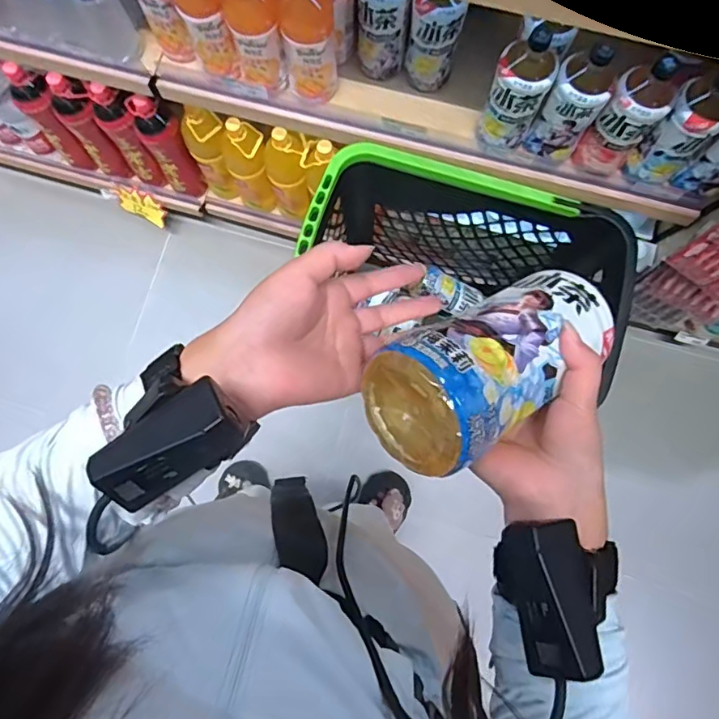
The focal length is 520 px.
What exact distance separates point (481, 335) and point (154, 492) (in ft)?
0.635

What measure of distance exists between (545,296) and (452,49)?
2.316 ft

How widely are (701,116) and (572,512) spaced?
2.412ft

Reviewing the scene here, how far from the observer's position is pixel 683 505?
1.869 meters

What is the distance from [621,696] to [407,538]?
106.9 centimetres

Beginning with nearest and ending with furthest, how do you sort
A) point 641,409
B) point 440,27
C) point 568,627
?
point 568,627, point 440,27, point 641,409

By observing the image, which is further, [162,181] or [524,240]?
[162,181]

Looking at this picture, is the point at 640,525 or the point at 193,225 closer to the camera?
the point at 193,225

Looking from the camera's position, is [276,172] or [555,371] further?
[276,172]

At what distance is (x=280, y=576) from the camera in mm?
270

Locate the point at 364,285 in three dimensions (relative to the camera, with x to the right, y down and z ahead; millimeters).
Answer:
(4, -51, 359)

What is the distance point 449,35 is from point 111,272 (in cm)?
131.7

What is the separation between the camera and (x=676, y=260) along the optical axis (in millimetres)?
887

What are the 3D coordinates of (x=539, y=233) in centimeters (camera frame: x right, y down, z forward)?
(35.7, -25.0, 102.9)

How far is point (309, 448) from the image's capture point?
143.4cm

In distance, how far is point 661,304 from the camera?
41.97 inches

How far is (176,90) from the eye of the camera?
95.9 centimetres

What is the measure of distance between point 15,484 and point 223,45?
83.9 cm

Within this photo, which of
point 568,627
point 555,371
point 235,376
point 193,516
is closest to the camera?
point 568,627

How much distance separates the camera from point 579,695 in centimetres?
26.7

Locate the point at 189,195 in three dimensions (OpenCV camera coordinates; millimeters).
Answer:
(-439, -422, 1337)

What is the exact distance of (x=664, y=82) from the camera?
0.733 meters

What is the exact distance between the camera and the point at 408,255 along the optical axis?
1.272m
